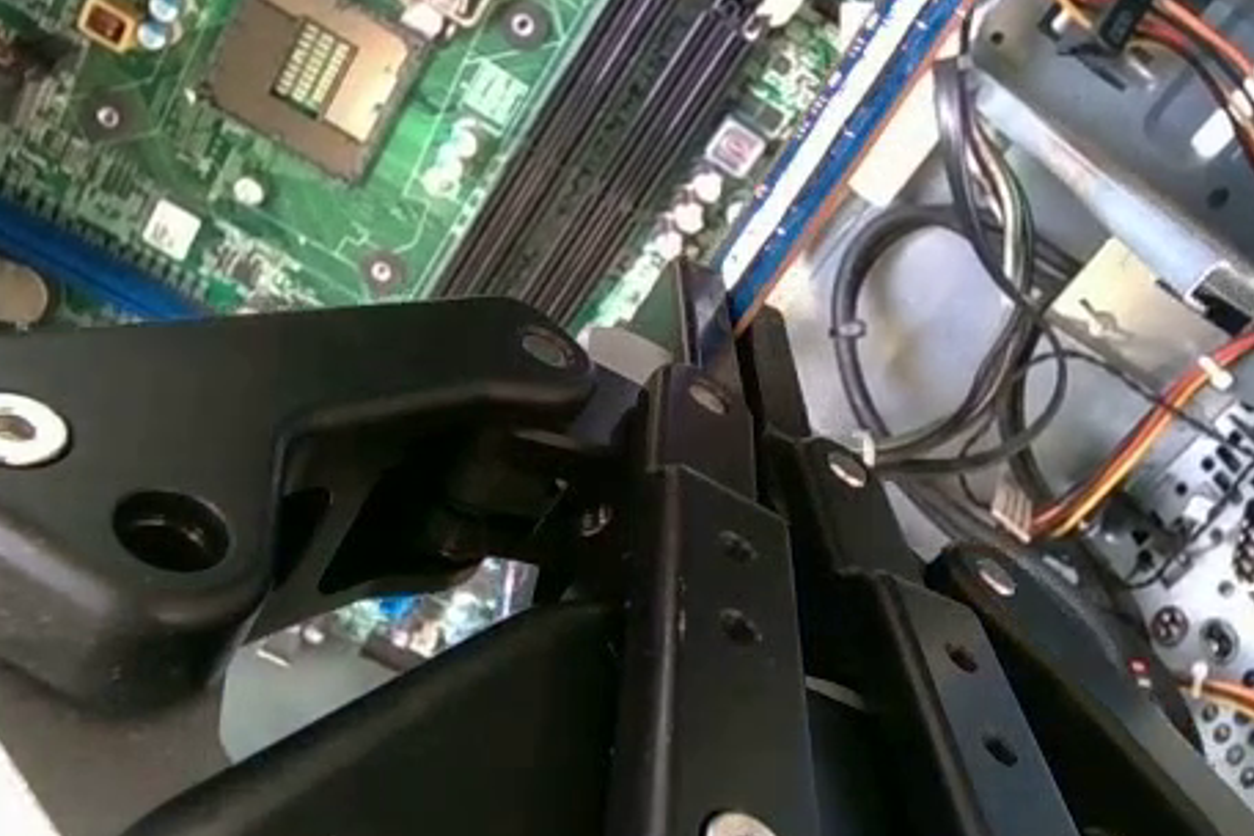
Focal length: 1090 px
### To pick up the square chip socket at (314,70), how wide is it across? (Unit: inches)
1.7

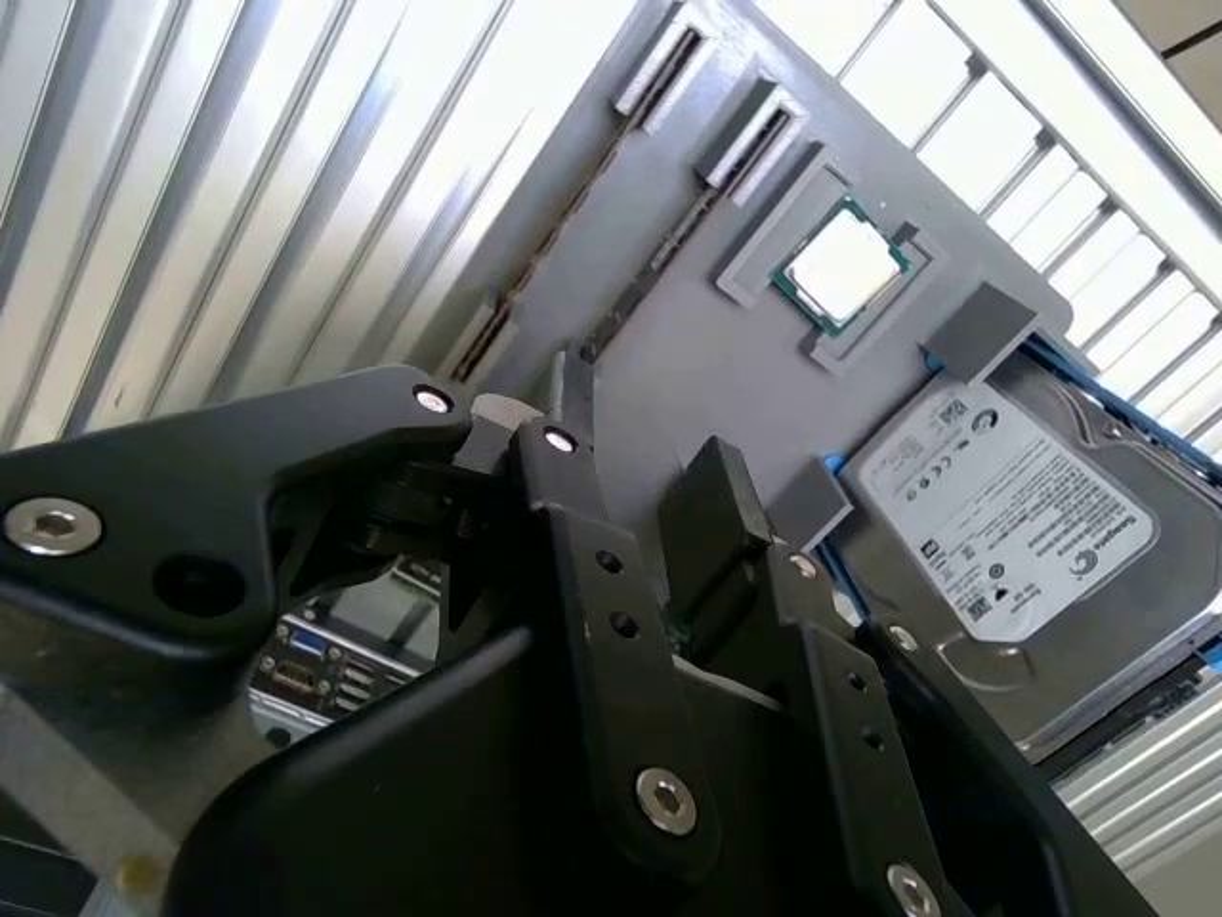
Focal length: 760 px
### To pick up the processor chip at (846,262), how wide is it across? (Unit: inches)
1.4

